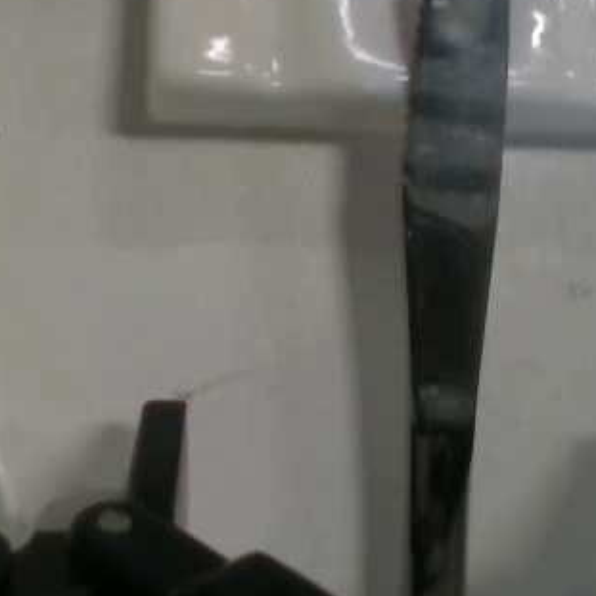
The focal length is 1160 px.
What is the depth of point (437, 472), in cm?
20.1
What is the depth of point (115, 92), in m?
0.212
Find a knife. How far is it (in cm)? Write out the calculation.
Position in the image: (460, 60)
Edges: (403, 197), (497, 204)
Span in pixels = √((497 - 403)² + (204 - 197)²) = 94 px
Real span ≈ 1.7 cm
Distance = focal length × real span / span in pixels = 1160 × 1.7 / 94 = 21.0 cm
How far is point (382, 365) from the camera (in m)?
0.209
